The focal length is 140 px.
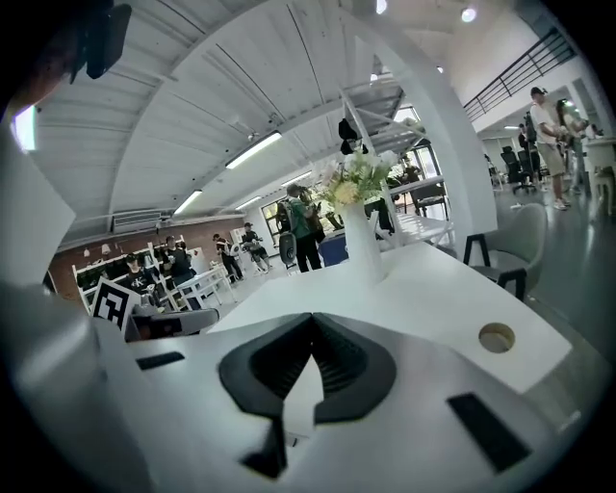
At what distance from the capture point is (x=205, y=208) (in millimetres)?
3987

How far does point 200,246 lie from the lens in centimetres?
378.1

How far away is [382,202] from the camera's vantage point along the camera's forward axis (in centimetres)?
99.0

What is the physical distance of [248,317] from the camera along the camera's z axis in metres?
0.45

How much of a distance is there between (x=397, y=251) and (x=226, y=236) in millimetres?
4895

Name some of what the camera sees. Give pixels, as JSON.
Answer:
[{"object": "chair", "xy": [510, 252]}]

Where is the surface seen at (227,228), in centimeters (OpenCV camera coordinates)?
(-282.6, -48.4, 438.2)

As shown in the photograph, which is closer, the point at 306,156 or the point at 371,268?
the point at 371,268

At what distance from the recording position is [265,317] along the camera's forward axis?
1.391 ft

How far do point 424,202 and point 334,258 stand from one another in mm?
1765

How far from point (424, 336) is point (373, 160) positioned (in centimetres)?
37.6

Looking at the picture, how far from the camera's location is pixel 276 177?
4.15 meters

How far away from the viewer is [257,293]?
65.3 centimetres

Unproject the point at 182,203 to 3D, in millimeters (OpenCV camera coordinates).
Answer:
(-3129, -950, 2717)

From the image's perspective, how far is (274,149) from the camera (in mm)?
2959

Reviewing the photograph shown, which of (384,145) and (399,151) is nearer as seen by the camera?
(384,145)

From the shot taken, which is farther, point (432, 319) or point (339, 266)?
point (339, 266)

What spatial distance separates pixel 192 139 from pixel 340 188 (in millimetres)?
2771
